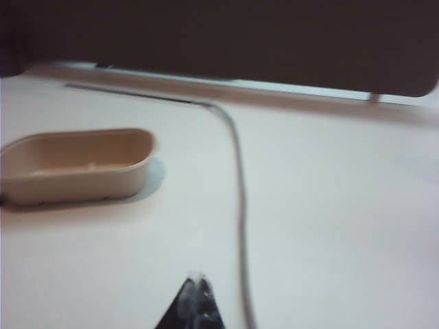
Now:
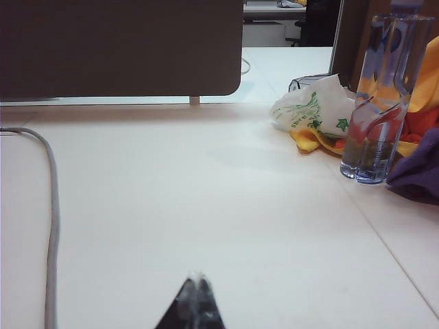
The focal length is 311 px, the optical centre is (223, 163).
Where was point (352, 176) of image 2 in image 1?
out of view
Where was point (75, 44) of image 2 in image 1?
[268, 30]
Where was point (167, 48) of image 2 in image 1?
[360, 39]
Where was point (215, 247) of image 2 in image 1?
[410, 268]
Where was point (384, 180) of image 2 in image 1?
out of view
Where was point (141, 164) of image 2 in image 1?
[319, 157]
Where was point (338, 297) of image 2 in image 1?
out of view
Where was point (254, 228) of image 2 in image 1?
out of view
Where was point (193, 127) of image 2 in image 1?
[373, 127]
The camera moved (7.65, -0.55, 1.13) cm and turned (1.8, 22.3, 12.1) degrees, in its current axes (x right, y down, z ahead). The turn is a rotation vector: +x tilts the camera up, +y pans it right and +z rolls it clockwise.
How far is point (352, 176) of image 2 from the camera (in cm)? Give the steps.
In image 1: out of view, so can't triangulate
Depth by eye ~ 43.8 cm
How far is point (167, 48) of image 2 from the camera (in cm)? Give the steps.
In image 1: (360, 39)
Lens distortion: small
Without the rotation = (360, 39) rotated by (-1.8, -22.3, -12.1) degrees = (206, 47)
Disparity in x = 206 - 167 = 39 px
Pixels from centre = 206 - 223 = -17 px
Depth = (focal length * move right - pixels from centre * move ahead) / disparity = (311 * 7.65 - (-17) * 1.13) / 39 = (2379.15 - (-19.21)) / 39 = 2398.36 / 39 = 61.5 cm
